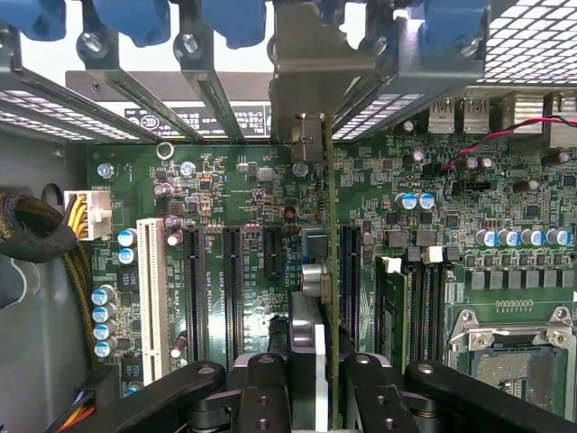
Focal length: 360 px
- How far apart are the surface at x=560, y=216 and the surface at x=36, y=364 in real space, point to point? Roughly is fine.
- 27 centimeters
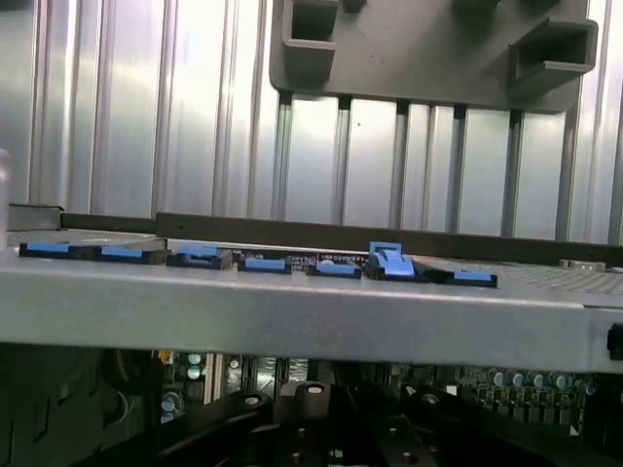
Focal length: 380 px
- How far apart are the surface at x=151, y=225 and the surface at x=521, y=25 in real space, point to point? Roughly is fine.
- 28 centimeters
